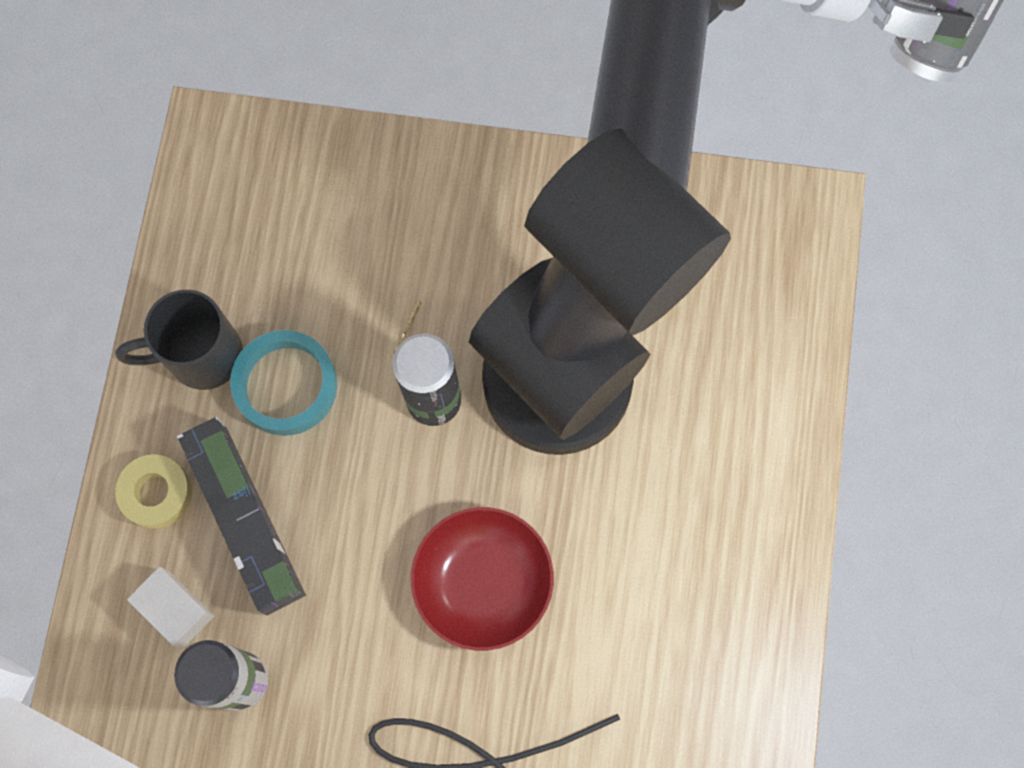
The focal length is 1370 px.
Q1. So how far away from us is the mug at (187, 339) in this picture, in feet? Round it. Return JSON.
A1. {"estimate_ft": 4}

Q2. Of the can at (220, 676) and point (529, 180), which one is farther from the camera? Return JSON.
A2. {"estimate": "point (529, 180)"}

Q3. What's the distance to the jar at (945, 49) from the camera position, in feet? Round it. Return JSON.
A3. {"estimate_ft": 4}

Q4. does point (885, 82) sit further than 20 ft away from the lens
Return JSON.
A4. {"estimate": false}

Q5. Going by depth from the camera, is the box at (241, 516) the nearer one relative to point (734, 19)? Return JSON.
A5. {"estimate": true}

